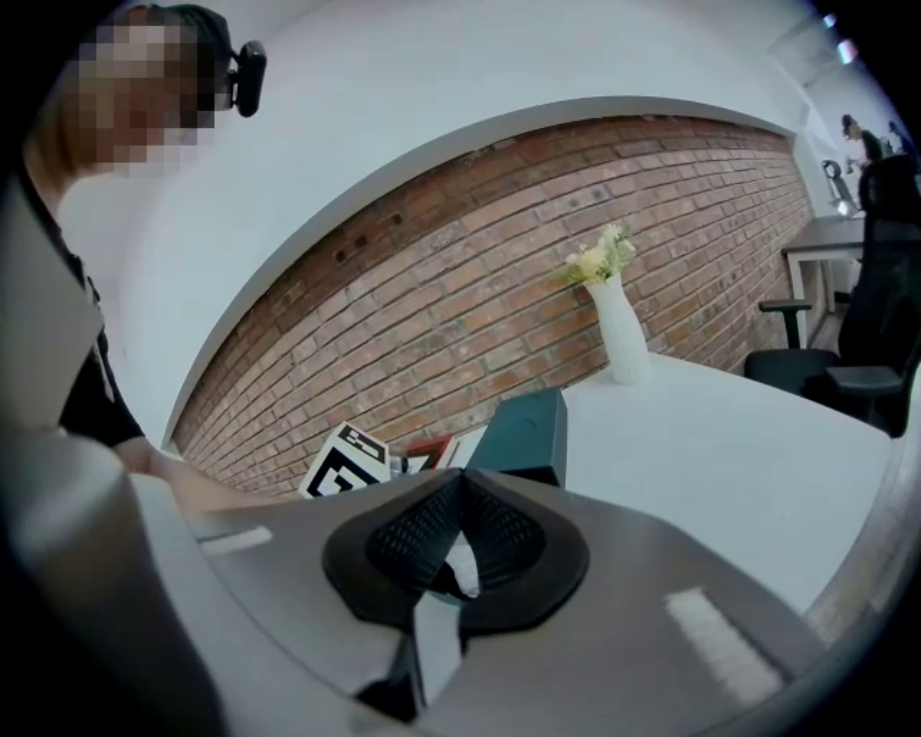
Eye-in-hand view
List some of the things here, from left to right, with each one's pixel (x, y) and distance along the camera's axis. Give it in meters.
dark green box: [525, 436], 0.356 m
yellow flower bouquet: [612, 252], 0.339 m
white vase: [622, 333], 0.405 m

